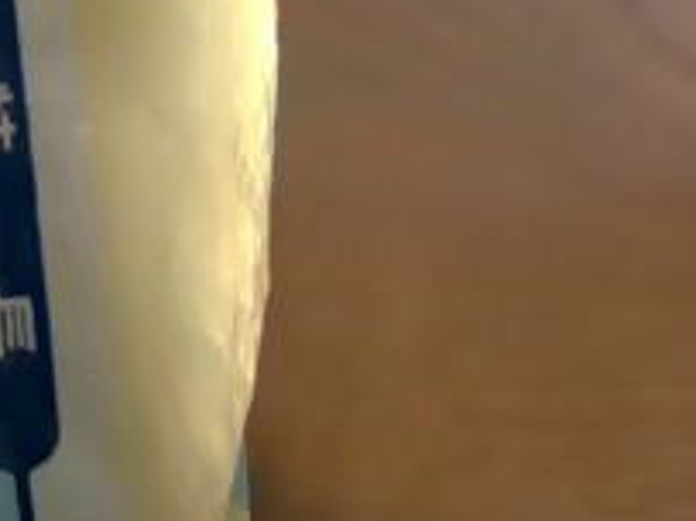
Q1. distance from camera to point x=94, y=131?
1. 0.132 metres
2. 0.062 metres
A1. 2

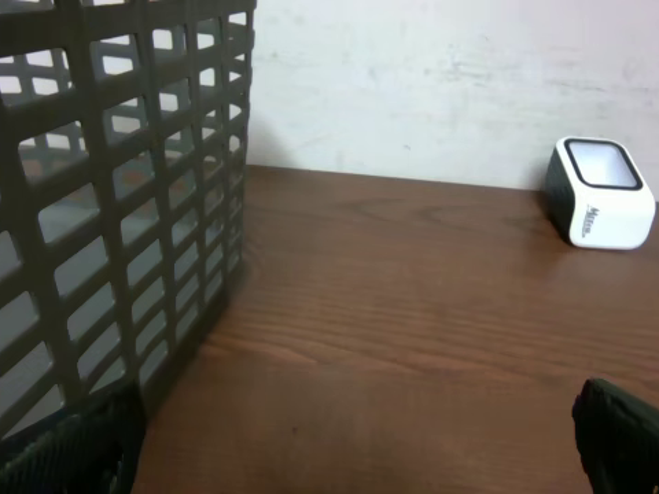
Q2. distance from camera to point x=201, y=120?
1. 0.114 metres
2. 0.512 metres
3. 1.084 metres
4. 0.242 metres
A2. 4

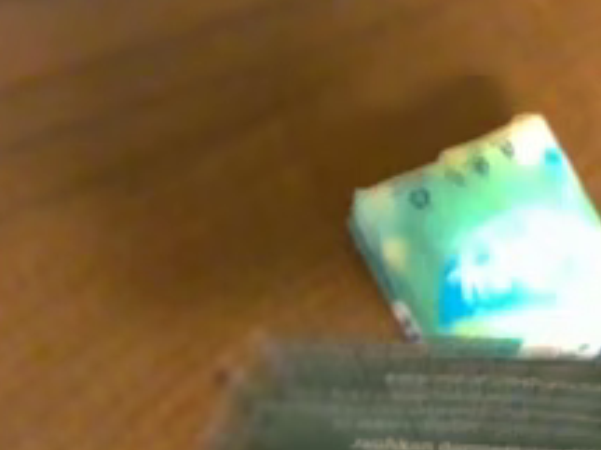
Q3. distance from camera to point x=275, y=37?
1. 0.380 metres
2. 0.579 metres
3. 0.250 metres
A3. 3

